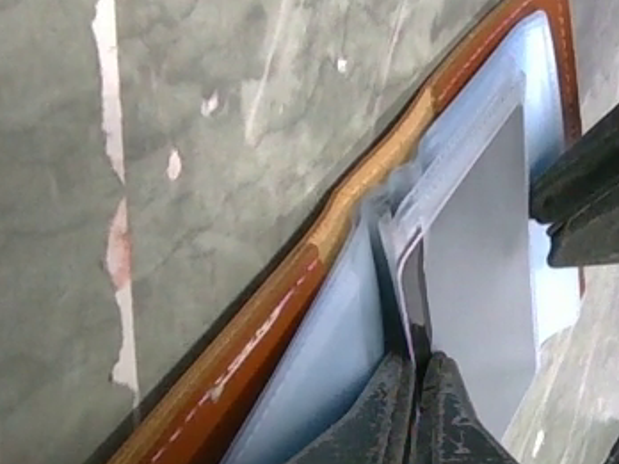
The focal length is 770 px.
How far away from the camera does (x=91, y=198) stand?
0.090 m

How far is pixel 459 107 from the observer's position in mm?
146

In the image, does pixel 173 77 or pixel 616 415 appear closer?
pixel 173 77

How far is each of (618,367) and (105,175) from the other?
325 millimetres

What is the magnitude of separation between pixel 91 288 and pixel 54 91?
0.072ft

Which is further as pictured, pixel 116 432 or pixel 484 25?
pixel 484 25

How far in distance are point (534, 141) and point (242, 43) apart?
8.8 cm

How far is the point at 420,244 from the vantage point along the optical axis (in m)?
0.134

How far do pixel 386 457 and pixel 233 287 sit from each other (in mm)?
34

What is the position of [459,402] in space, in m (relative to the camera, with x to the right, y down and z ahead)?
(0.022, 0.025, 0.110)

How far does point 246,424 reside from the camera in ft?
0.362

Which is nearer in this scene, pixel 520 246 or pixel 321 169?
pixel 321 169

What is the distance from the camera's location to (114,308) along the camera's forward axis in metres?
0.095

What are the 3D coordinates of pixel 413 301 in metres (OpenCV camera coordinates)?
(0.019, 0.012, 0.135)

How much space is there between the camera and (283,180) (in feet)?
0.379

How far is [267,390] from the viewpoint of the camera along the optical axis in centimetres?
11.3

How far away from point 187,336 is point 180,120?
0.028 m

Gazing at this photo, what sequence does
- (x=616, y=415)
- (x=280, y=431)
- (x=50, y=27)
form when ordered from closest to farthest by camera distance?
(x=50, y=27) < (x=280, y=431) < (x=616, y=415)

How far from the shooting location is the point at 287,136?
0.114 m

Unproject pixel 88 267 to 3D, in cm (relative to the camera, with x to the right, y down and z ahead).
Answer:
(-2.4, 0.4, 9.1)

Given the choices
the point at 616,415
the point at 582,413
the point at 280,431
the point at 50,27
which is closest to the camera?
the point at 50,27

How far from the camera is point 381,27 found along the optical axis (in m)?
0.129

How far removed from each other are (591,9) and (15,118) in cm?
18.0
